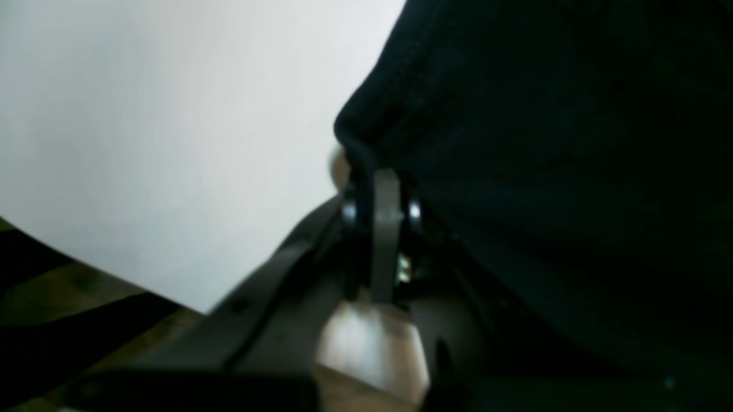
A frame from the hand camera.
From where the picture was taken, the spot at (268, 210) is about 15.2 centimeters away.
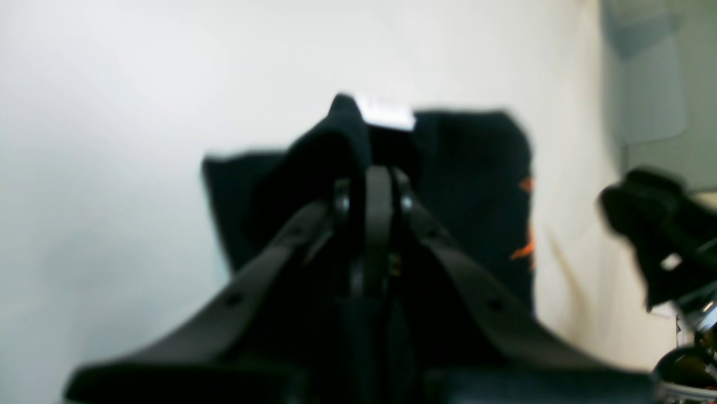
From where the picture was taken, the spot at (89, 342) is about 12.3 centimeters away.
